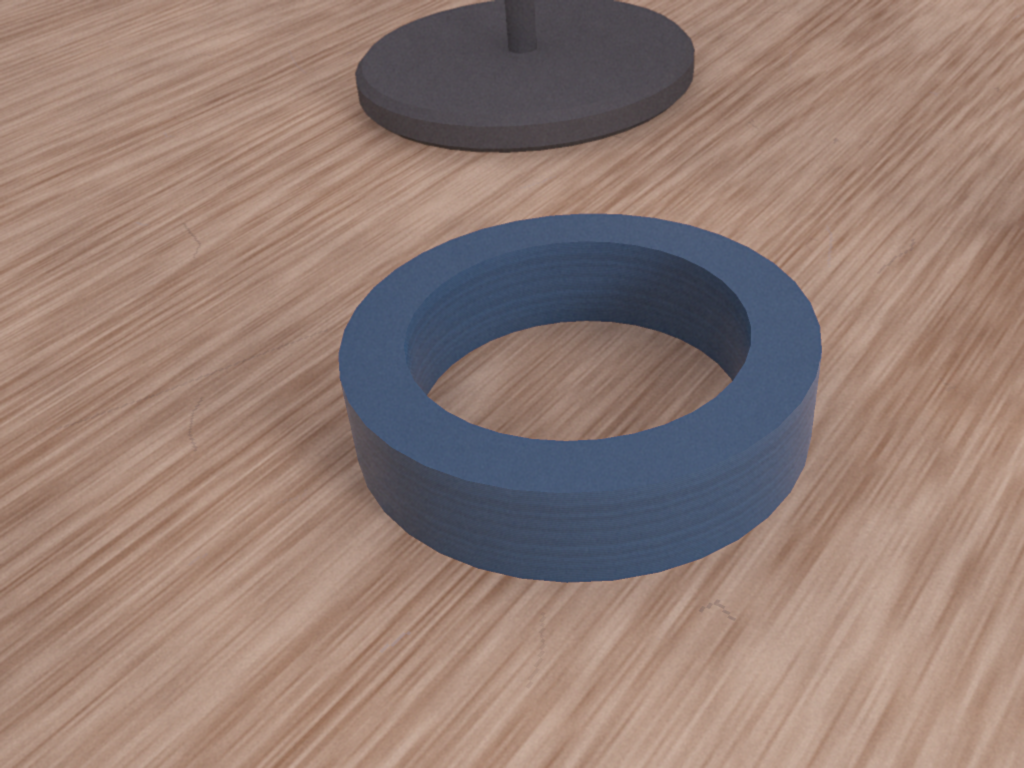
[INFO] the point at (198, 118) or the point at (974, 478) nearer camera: the point at (974, 478)
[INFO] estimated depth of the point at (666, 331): 27 centimeters
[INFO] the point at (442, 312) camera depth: 25 centimeters
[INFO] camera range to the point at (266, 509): 23 centimeters
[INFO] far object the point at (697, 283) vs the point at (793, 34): the point at (793, 34)
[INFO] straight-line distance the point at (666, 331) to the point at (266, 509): 11 centimeters
